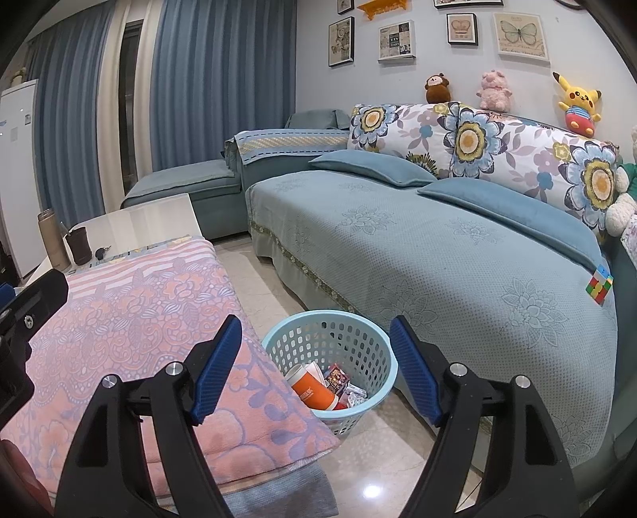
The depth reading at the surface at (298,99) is 2178 millimetres.
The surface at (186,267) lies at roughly 438 millimetres from the camera.
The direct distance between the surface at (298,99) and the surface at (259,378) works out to 2647 millimetres.
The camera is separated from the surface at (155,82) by 1426 millimetres.
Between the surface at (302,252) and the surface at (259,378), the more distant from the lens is the surface at (302,252).
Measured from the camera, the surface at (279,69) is 1978 millimetres away.
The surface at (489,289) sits 351 millimetres from the camera.
